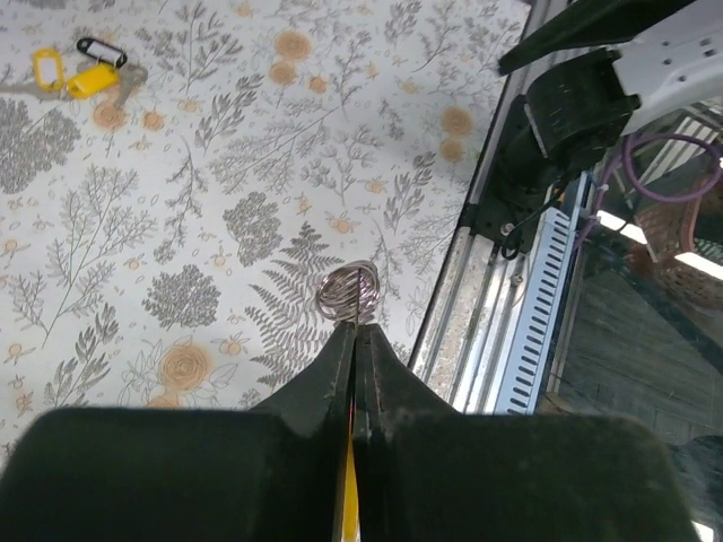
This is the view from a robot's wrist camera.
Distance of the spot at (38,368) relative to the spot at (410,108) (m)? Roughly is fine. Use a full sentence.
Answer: The distance from the spot at (410,108) to the spot at (38,368) is 0.43 m.
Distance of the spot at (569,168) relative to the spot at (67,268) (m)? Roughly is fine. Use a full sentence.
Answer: The distance from the spot at (67,268) to the spot at (569,168) is 0.45 m.
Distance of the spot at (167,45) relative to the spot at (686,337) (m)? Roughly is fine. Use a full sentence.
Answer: The distance from the spot at (686,337) to the spot at (167,45) is 0.65 m.
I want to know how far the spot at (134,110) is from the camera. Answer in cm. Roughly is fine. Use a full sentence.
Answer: The spot at (134,110) is at a depth of 42 cm.
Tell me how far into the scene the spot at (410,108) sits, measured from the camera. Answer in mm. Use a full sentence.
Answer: The depth of the spot at (410,108) is 496 mm.
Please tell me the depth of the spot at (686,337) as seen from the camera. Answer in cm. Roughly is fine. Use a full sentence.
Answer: In this image, the depth of the spot at (686,337) is roughly 50 cm.
